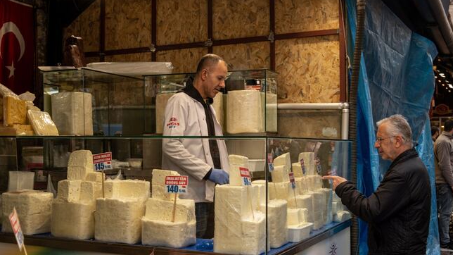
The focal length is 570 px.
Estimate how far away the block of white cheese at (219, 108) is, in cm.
540.6
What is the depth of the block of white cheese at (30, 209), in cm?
362.1
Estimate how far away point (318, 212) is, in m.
4.094
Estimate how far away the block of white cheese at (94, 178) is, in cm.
348.8
